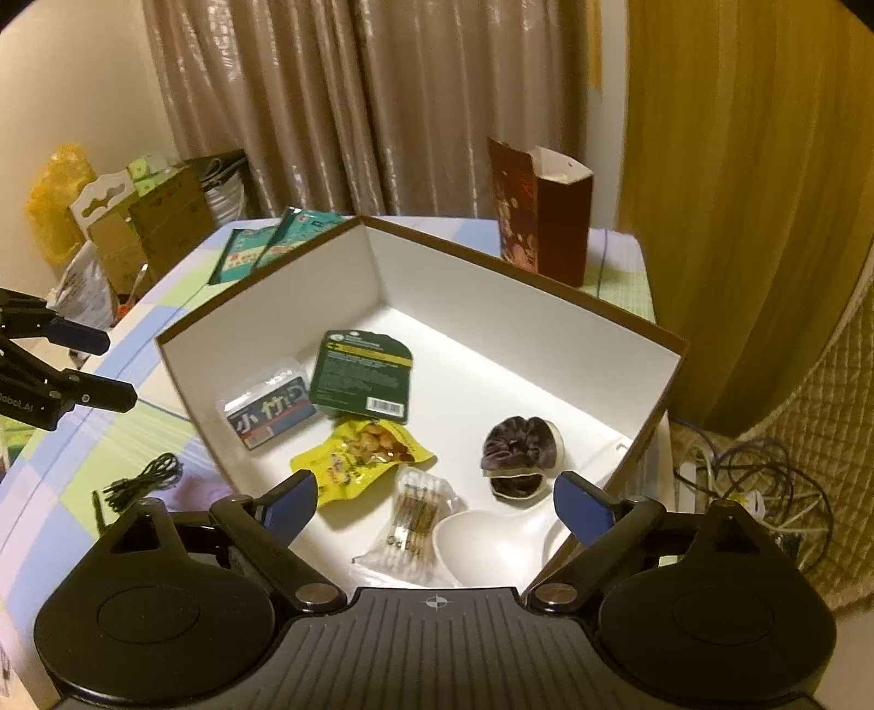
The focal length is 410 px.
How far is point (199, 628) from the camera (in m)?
0.042
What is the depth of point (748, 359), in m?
0.618
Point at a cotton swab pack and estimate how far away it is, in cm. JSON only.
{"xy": [415, 514], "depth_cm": 26.2}
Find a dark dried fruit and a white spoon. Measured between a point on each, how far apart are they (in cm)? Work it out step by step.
Dark dried fruit: at (519, 448), depth ≈ 27.8 cm
White spoon: at (486, 541), depth ≈ 26.7 cm
Gap across the image ≈ 6.9 cm
Depth gap = 27.8 − 26.7 = 1.1 cm
Total distance = √(gap across the image² + depth gap²) = √(6.9² + 1.1²) = 7.0 cm
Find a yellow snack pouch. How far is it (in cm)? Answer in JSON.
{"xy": [361, 454], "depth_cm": 31.2}
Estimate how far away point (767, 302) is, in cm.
52.8
